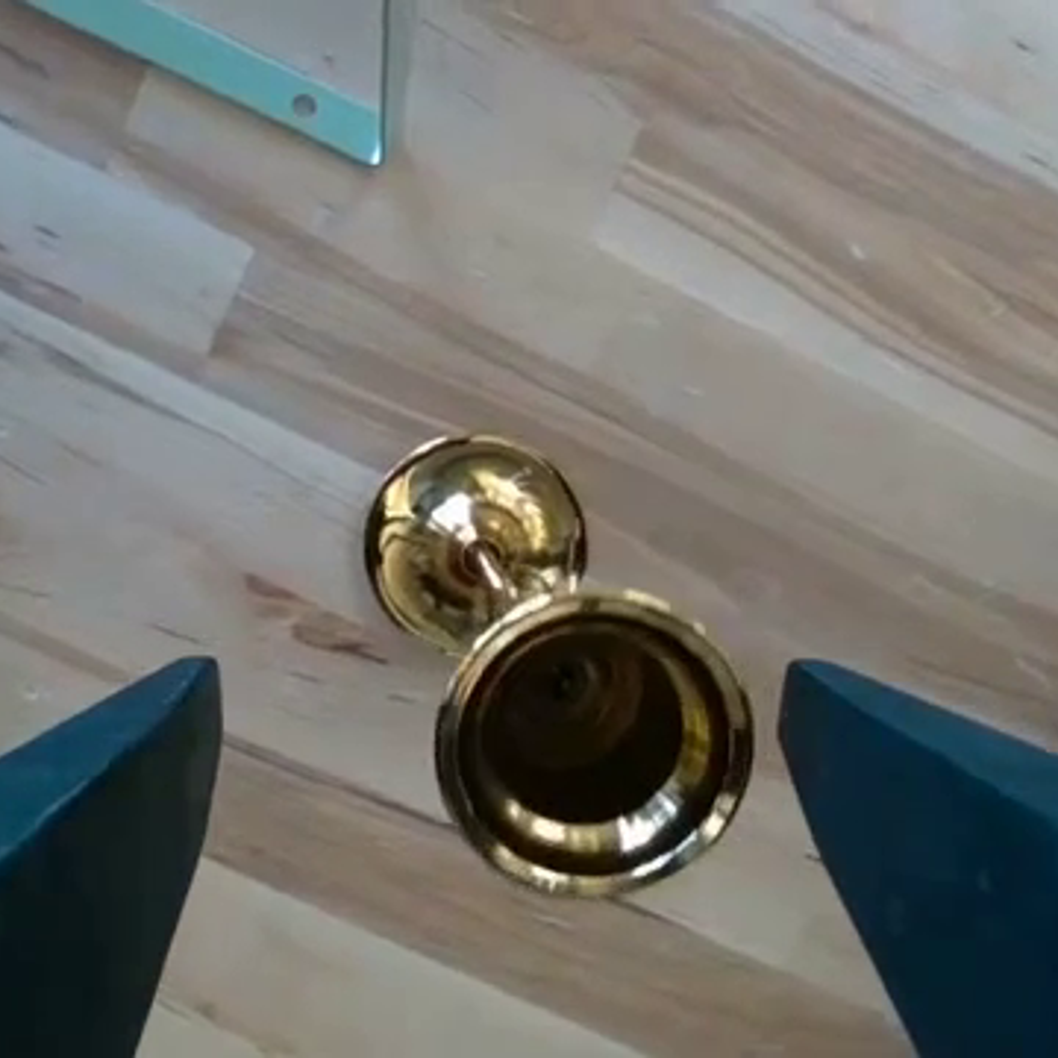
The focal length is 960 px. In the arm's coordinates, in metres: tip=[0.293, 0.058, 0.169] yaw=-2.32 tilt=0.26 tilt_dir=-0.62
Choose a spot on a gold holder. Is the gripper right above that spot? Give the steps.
Gold holder: at (589, 733)
Going straight down, the gripper lands at: (523, 689)
Error right in the picture ≈ 0.008 m
Error up in the picture ≈ -0.004 m
Picture right, in the arm's axes = (cos(yaw), sin(yaw)) = (cos(-2.32), sin(-2.32)) = (-0.681, -0.732)
Picture up, in the arm's axes = (-sin(yaw), cos(yaw)) = (0.732, -0.681)
Move = error right × picture right + error up × picture up = 0.008 × (-0.681, -0.732) + (-0.004) × (0.732, -0.681) = (-0.008, -0.003) m
Goal = tip + move = (0.293, 0.058) + (-0.008, -0.003) = (0.285, 0.055) m
Distance to move = √((-0.008)² + (-0.003)²) = 0.009 m
Lined up (within 0.02 m)? 0.009 < 0.02, so yes
